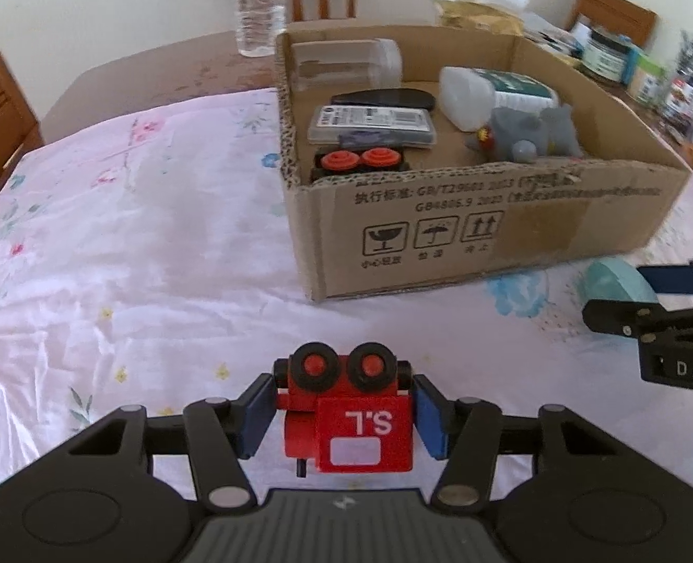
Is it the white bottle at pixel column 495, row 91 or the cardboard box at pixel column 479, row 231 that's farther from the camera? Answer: white bottle
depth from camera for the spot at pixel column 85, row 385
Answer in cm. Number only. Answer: 16.1
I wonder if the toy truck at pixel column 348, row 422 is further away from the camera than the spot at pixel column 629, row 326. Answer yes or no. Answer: No.
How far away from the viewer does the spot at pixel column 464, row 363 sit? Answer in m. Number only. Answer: 0.178
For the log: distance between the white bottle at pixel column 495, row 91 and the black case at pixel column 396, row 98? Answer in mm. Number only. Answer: 83
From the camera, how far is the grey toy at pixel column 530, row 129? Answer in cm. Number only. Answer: 20.6
